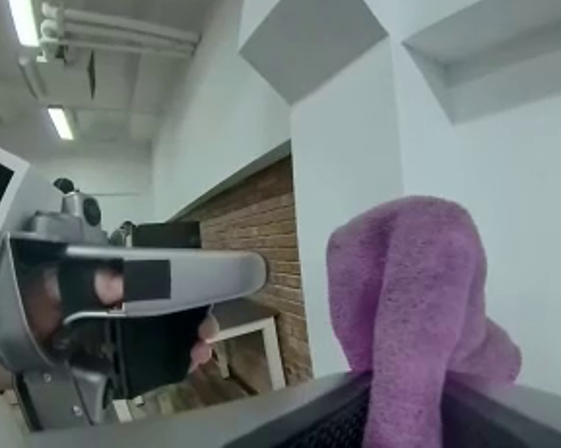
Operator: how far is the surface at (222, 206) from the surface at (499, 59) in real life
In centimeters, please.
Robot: About 190.7 centimeters apart.
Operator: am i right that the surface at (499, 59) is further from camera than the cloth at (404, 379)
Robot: Yes.
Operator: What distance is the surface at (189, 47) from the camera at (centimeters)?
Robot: It's about 258.0 centimeters away.
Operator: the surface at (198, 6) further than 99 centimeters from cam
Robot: Yes.
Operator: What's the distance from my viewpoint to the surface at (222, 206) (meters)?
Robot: Depth: 2.146 meters.
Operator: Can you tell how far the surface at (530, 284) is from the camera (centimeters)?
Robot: It's 41.2 centimeters away.
